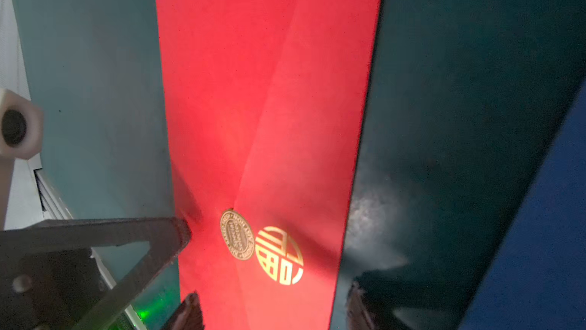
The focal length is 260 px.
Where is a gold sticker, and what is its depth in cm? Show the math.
Pixel: (236, 230)
Edges: (226, 210), (249, 258)
Span in pixels = √((249 - 226)² + (258 - 210)²) = 53 px
Actual span ≈ 2.5 cm
Depth = focal length × actual span / span in pixels = 260 × 2.5 / 53 = 12.3 cm
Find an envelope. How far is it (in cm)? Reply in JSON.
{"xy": [266, 10], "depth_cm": 8.8}
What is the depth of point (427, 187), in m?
0.07
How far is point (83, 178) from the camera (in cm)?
26.4
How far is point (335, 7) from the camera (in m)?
0.07
